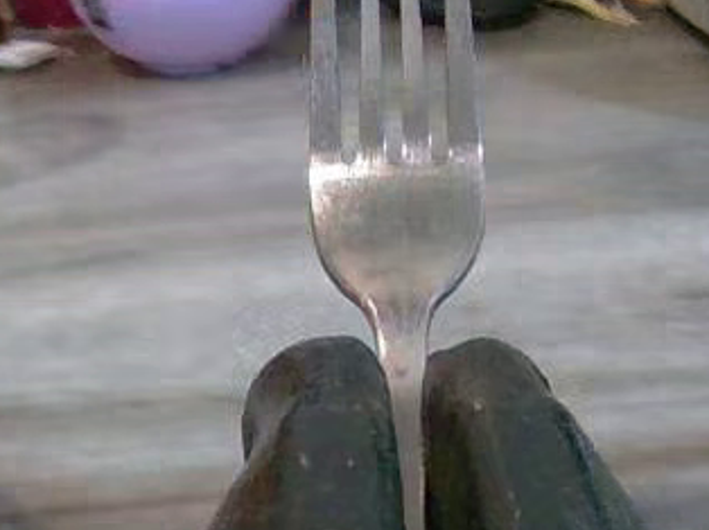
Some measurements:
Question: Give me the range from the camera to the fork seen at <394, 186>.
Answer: Roughly 12.3 centimetres from the viewpoint.

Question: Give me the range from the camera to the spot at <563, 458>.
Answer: Roughly 7.1 centimetres from the viewpoint.

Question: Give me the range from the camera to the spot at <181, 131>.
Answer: Roughly 43.1 centimetres from the viewpoint.

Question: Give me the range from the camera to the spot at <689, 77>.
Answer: Roughly 44.7 centimetres from the viewpoint.

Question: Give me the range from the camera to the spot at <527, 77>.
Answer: Roughly 46.4 centimetres from the viewpoint.

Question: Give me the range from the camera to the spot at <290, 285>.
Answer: Roughly 29.3 centimetres from the viewpoint.

